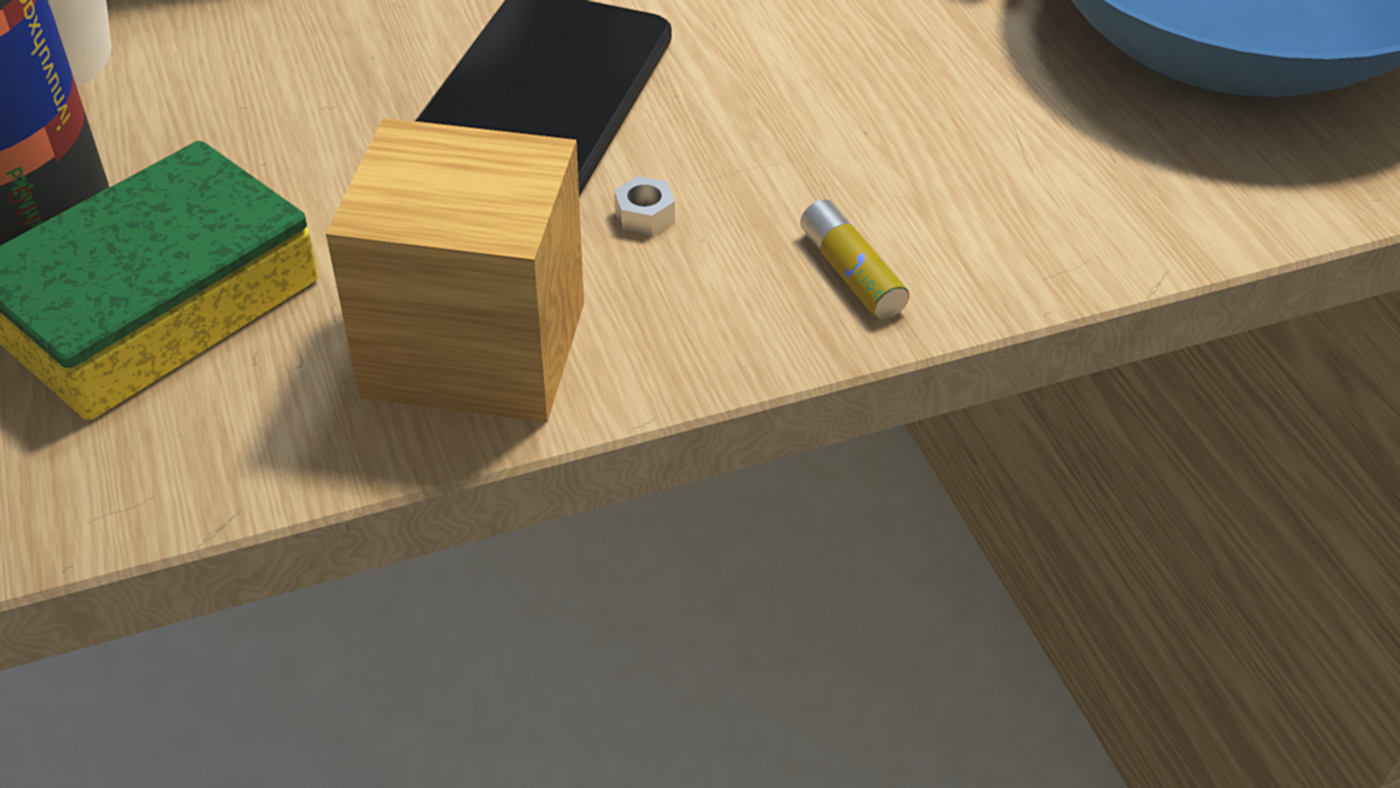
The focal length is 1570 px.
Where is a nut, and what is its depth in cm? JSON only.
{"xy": [644, 206], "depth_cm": 56.3}
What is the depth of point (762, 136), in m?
0.593
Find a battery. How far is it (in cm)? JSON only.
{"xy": [854, 259], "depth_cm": 52.6}
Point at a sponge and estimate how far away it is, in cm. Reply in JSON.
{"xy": [148, 276], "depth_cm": 49.0}
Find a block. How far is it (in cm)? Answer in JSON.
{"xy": [460, 268], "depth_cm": 44.9}
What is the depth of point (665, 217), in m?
0.551
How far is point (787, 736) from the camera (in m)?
1.295
